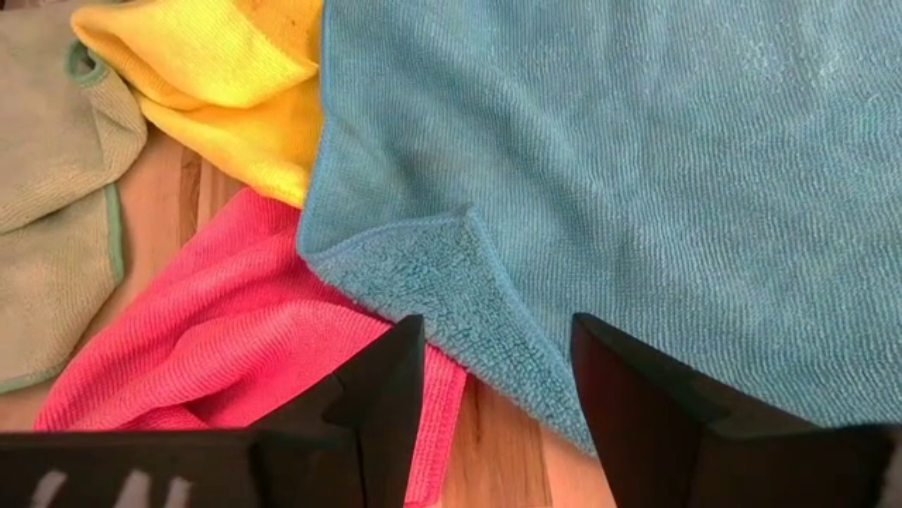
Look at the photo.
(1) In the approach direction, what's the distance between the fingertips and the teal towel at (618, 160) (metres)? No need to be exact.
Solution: roughly 0.11 m
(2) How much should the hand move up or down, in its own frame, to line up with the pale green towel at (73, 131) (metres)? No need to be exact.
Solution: up: 0.03 m
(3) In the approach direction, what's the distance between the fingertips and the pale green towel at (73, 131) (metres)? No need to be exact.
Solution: roughly 0.18 m
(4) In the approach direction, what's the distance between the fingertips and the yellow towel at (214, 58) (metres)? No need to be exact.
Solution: roughly 0.15 m
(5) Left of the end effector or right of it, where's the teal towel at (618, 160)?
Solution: right
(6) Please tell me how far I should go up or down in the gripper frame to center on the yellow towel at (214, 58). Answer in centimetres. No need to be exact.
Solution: up: 7 cm
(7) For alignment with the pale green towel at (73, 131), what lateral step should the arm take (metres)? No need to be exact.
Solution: left: 0.24 m
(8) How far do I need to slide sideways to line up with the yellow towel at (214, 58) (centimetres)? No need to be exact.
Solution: left: 13 cm
